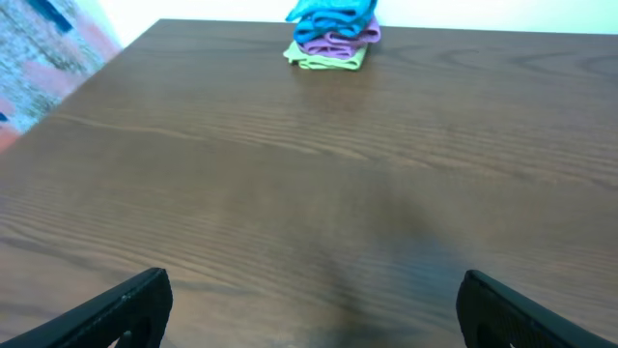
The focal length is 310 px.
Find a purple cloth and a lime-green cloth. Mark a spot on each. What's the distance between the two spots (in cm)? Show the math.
Purple cloth: pixel (335, 46), depth ~ 48.6 cm
Lime-green cloth: pixel (316, 62), depth ~ 50.7 cm
Gap across the image ~ 3.4 cm
Depth gap = 50.7 - 48.6 = 2.1 cm
Straight-line distance = sqrt(gap across the image**2 + depth gap**2) = sqrt(3.4**2 + 2.1**2) = 4.0 cm
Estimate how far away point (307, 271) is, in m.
0.300
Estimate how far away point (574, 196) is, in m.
0.327
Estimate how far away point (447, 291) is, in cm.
27.7
